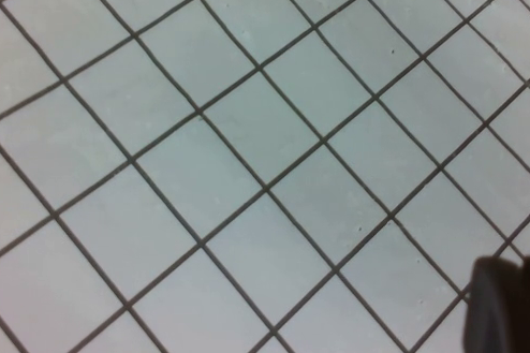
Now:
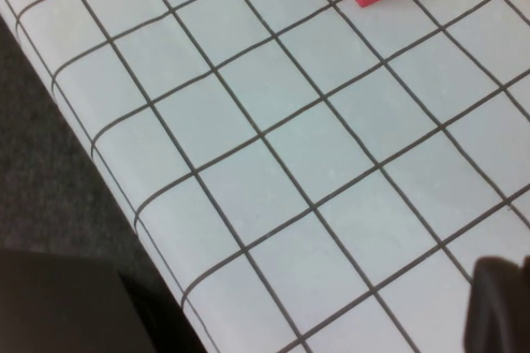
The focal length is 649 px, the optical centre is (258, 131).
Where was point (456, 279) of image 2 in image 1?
[147, 195]
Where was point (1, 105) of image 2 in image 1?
out of view
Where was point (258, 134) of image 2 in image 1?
out of view
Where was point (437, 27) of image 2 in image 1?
out of view
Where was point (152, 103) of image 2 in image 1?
out of view
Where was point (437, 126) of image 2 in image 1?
[129, 34]
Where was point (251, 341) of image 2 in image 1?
out of view
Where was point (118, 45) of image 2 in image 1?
out of view
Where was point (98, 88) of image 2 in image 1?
out of view
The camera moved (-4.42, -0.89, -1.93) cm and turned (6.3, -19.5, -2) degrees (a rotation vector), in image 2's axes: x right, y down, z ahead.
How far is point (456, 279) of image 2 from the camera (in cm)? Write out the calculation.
Same point in image 1: (147, 195)
Lens distortion: small
Corrected for the turn = (147, 195) rotated by (-6.3, 19.5, 2) degrees = (367, 269)
Disparity in x = 367 - 456 = -89 px
Pixels from centre = 367 - 258 = 109 px
Depth = (focal length * move right - pixels from centre * move ahead) / disparity = (649 * (-4.42) - 109 * (-1.93)) / (-89) = (-2868.58 - (-210.37)) / (-89) = -2658.21 / (-89) = 29.9 cm
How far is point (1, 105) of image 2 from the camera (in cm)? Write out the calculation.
Same point in image 1: out of view, so can't triangulate
Estimated depth ≈ 108.6 cm
